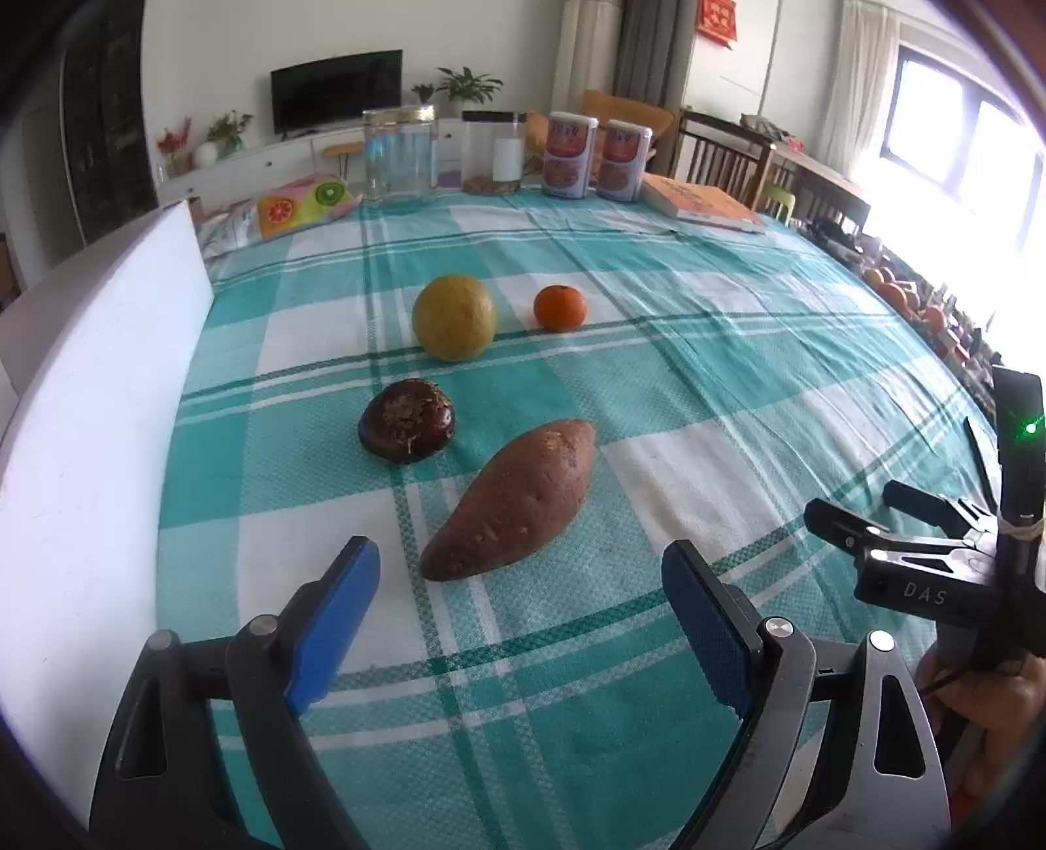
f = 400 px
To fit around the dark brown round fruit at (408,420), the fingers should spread 4.1 centimetres.
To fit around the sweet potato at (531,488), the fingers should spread 3.5 centimetres.
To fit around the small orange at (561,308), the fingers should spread 3.4 centimetres.
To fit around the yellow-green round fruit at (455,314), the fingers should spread 4.6 centimetres.
